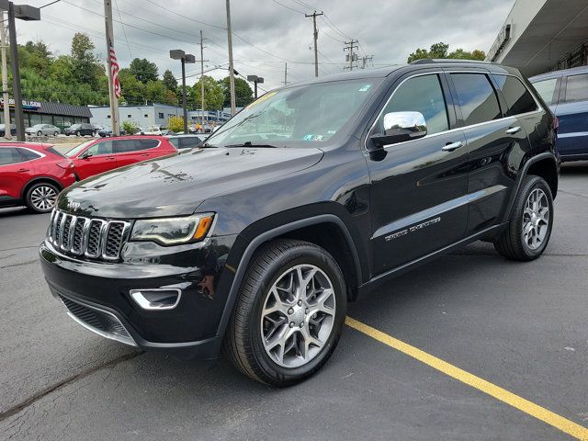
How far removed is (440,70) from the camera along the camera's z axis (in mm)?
4012

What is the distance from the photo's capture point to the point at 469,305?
3922 millimetres

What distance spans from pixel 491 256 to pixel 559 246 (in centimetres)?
90

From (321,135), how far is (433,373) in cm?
167

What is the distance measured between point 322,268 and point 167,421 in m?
1.16

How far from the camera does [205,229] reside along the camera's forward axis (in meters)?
2.46

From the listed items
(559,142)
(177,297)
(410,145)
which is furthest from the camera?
(559,142)

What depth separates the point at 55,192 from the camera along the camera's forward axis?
1099 cm

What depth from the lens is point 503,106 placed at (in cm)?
454

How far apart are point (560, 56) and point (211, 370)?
3162cm

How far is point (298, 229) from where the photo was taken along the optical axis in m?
2.83

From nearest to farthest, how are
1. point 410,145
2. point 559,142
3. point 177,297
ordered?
1. point 177,297
2. point 410,145
3. point 559,142

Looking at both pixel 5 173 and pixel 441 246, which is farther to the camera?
pixel 5 173

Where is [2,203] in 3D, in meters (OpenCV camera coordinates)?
(-6.05, -0.35, 10.34)

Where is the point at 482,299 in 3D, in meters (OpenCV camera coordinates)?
(1.53, 0.64, 4.04)

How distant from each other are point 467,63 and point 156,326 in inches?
138

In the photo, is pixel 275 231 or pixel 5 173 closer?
pixel 275 231

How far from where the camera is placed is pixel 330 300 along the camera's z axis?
2.99m

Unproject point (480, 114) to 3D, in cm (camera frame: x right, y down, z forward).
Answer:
(158, -90, 423)

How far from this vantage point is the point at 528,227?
4.75 m

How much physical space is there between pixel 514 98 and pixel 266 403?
12.1 ft

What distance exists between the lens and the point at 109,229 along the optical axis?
2.54m

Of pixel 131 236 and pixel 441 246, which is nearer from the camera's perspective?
pixel 131 236
